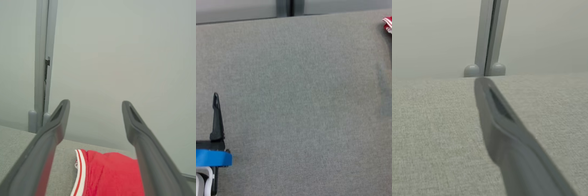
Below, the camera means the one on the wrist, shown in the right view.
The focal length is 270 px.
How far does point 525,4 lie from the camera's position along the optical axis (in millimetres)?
638

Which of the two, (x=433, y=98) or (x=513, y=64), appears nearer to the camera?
(x=433, y=98)

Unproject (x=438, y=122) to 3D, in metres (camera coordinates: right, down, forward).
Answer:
(-0.054, 0.026, 0.275)

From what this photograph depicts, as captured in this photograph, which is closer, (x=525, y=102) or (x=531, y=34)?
(x=525, y=102)

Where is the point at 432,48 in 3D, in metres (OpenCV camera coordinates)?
(-0.139, -0.120, 0.625)

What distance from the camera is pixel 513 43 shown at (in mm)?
691

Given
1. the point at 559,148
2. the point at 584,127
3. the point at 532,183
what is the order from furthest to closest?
1. the point at 584,127
2. the point at 559,148
3. the point at 532,183

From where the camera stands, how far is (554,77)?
405mm

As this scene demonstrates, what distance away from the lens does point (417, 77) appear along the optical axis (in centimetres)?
65.7

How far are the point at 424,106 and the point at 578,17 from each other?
0.54m

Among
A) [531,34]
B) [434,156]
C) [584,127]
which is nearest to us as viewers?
[434,156]

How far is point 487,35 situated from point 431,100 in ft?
1.27

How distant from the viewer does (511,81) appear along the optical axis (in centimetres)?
38.2

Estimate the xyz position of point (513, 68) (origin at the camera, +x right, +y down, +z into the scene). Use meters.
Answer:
(0.061, -0.079, 0.738)

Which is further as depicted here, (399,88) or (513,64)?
(513,64)

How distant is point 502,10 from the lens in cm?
63.2

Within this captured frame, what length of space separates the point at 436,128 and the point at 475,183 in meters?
0.07

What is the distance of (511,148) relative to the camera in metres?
0.08

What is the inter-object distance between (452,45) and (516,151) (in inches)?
23.14

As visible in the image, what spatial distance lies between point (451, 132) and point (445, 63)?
421mm

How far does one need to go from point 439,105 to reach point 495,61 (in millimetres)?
424

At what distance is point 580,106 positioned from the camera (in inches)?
13.27

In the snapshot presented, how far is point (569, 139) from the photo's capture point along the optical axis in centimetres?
28.0
